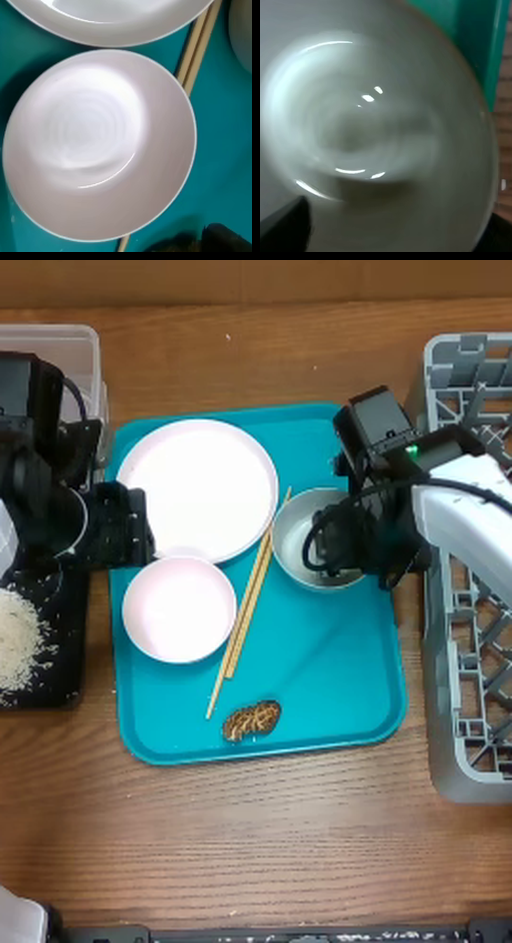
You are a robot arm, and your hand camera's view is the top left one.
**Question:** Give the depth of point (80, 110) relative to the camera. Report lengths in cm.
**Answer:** 24.2 centimeters.

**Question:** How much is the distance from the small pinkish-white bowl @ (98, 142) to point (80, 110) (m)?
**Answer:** 0.028 meters.

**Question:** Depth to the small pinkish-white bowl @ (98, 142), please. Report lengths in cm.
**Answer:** 25.4 centimeters.

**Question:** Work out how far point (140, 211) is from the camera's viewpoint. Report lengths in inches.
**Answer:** 9.6 inches.

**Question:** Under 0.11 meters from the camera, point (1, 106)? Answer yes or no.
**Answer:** No.

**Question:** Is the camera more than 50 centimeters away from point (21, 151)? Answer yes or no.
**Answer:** No.

